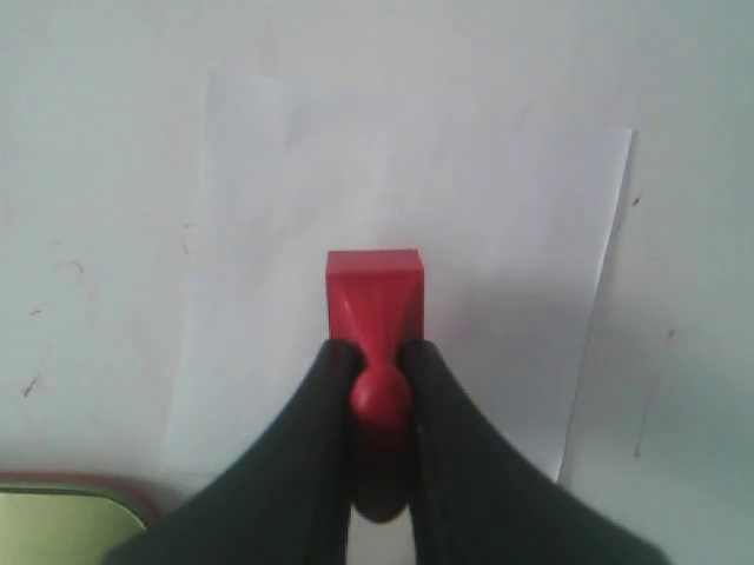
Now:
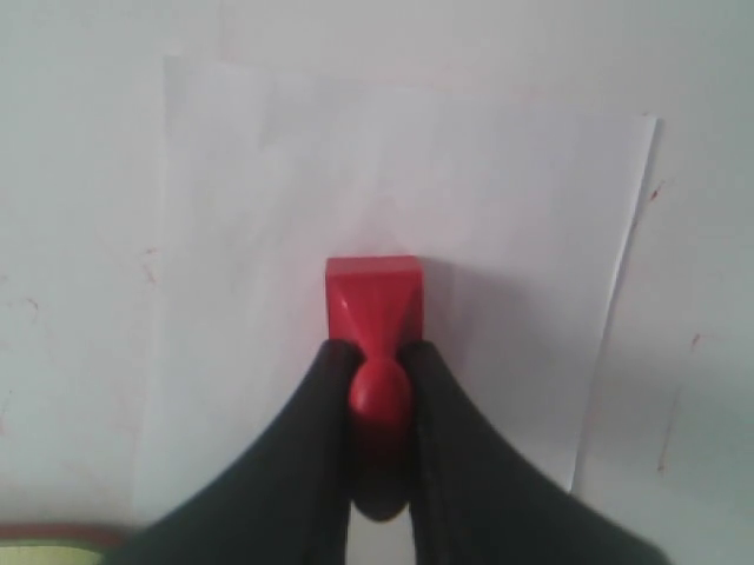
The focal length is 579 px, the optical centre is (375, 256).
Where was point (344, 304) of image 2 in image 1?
moved
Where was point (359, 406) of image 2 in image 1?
moved
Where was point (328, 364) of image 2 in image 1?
on the gripper
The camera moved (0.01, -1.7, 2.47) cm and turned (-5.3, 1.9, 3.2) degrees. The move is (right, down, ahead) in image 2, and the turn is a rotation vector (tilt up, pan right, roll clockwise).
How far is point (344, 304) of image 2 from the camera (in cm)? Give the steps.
In image 1: it moved, so can't triangulate
Depth by eye: about 11.3 cm
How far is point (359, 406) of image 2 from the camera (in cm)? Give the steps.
In image 1: it moved, so can't triangulate
Depth by eye: about 9.7 cm
